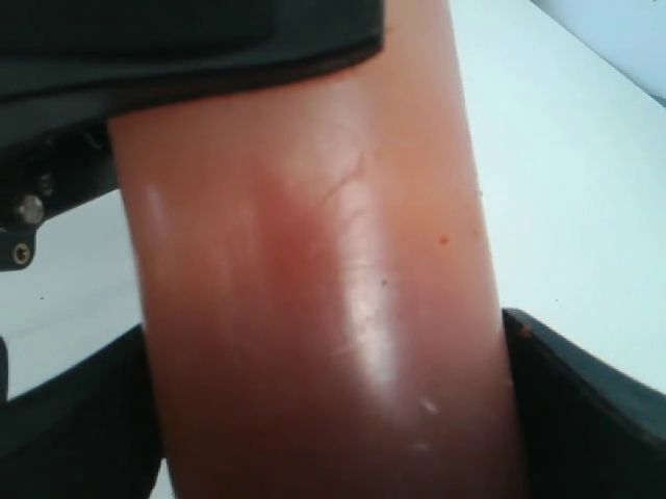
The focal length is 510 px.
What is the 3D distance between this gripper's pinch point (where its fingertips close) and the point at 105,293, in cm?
24.4

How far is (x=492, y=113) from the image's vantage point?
41.2 cm

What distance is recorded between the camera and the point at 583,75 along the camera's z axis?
43.8cm

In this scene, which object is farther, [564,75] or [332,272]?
[564,75]

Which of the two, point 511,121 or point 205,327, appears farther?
point 511,121

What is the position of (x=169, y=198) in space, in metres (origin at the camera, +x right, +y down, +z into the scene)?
(-0.028, -0.005, 0.087)

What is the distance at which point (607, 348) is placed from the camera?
0.295 m

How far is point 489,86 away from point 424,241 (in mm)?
381

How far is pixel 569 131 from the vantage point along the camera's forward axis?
0.400 meters

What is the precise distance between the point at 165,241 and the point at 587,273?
303mm

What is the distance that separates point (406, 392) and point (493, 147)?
1.115ft

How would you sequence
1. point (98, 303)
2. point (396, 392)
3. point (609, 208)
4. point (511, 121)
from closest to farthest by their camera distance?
point (396, 392) → point (98, 303) → point (609, 208) → point (511, 121)

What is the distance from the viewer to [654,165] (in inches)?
14.90

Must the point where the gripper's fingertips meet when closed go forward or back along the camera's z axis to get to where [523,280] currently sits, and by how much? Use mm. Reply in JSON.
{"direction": "forward", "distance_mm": 202}

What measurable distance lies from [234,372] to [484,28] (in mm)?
473

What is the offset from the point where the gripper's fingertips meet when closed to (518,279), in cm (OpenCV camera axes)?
(11.5, -0.3, 20.2)

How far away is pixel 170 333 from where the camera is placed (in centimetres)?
9.0

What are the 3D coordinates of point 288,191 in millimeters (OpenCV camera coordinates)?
(-7, -6, 84)

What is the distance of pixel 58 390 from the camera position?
0.088m

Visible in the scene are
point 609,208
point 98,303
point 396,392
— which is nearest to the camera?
point 396,392

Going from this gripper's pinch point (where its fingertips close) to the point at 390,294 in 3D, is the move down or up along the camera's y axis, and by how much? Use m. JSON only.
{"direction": "up", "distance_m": 0.023}

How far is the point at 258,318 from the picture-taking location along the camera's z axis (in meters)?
0.084

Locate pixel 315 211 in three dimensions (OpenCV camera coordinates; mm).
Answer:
(-3, -3, 84)

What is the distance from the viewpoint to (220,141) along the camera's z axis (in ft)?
0.275

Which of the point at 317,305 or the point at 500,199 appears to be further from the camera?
the point at 500,199

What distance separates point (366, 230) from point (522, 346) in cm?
4.5
